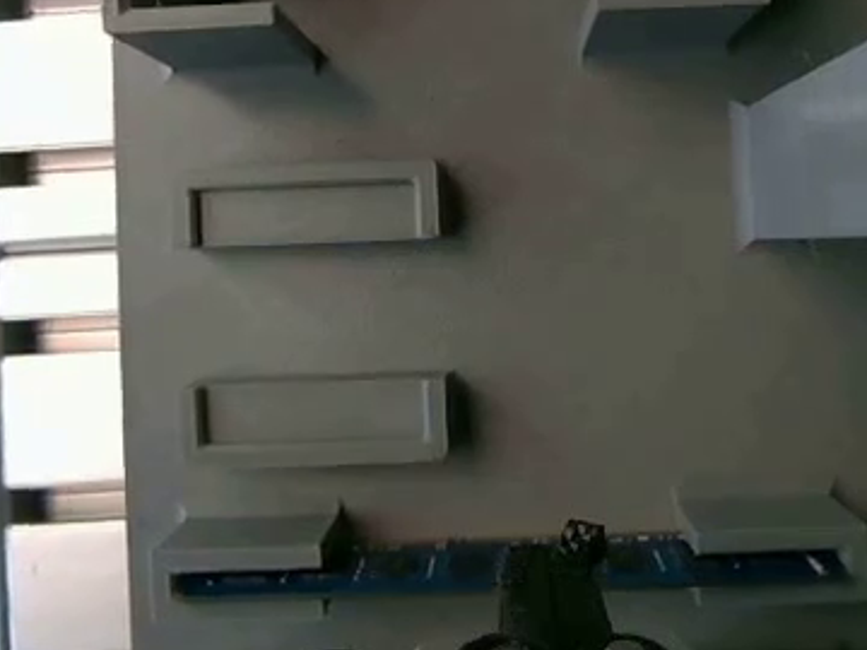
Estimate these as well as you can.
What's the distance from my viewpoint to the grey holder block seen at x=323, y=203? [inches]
8.2 in
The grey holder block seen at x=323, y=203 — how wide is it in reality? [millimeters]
17 mm
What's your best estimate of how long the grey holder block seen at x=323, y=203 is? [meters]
0.057 m
